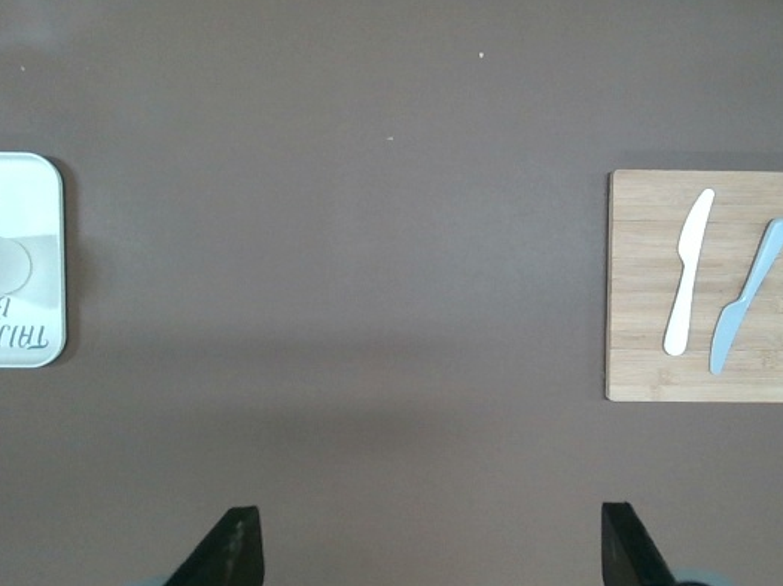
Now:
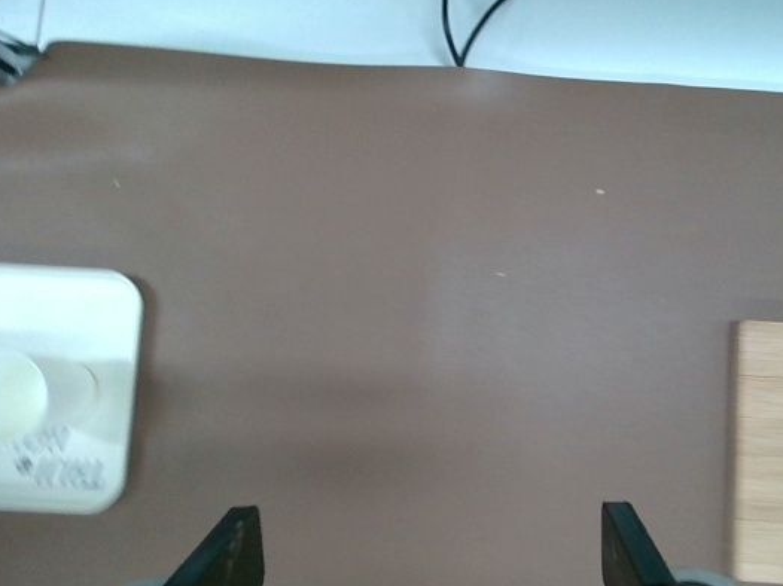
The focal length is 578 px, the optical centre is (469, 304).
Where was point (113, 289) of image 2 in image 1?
[32, 169]
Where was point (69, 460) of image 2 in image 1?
[12, 324]
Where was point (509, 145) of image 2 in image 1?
[393, 12]
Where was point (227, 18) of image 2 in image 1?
out of view
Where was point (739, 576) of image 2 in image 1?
[611, 397]
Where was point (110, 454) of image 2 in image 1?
[49, 318]
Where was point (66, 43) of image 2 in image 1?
out of view
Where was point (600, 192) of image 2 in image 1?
[481, 56]
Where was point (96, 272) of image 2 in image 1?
[13, 155]
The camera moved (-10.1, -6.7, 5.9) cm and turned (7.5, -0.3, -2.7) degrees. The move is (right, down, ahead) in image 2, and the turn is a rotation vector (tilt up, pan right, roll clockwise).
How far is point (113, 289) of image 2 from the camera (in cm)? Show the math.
Match in image 1: (32, 169)
Lens distortion: small
Corrected for the turn = (32, 169) rotated by (-7.5, 0.3, 2.7) degrees = (52, 228)
Shift in x = 52 - 113 = -61 px
Pixels from centre = 52 - 469 = -417 px
Depth = (focal length × move right - pixels from centre × move ahead) / shift = (578 × (-10.1) - (-417) × 5.9) / (-61) = (-5837.8 - (-2460.3)) / (-61) = -3377.5 / (-61) = 55.4 cm
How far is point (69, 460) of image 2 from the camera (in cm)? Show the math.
Match in image 1: (12, 324)
Lens distortion: small
Corrected for the turn = (12, 324) rotated by (-7.5, 0.3, 2.7) degrees = (10, 378)
Shift in y = 378 - 460 = -82 px
Pixels from centre = 378 - 304 = 74 px
Depth = (focal length × move down - pixels from centre × move ahead) / shift = (578 × (-6.7) - 74 × 5.9) / (-82) = (-3872.6 - 436.6) / (-82) = -4309.2 / (-82) = 52.6 cm
